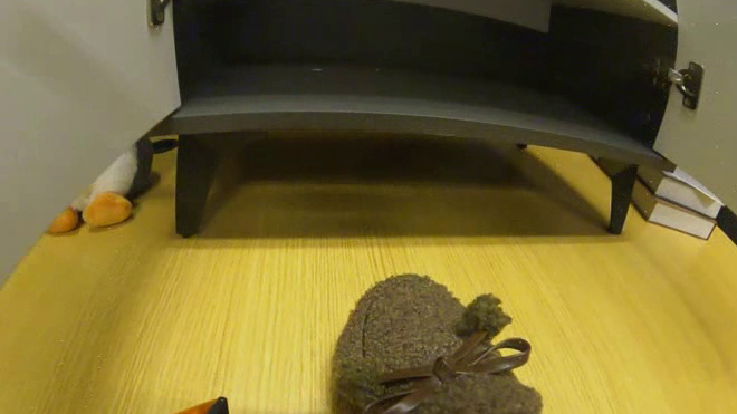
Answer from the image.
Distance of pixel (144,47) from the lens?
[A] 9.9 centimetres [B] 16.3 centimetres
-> [B]
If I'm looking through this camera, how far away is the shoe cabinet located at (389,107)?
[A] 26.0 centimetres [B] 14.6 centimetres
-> [A]
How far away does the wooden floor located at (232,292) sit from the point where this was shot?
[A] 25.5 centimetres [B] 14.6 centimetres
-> [A]
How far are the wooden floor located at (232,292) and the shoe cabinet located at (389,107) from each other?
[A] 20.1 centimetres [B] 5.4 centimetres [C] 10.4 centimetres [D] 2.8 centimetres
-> [A]
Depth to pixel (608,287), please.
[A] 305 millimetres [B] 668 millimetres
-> [A]
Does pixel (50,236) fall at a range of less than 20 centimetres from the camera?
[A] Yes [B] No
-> [B]
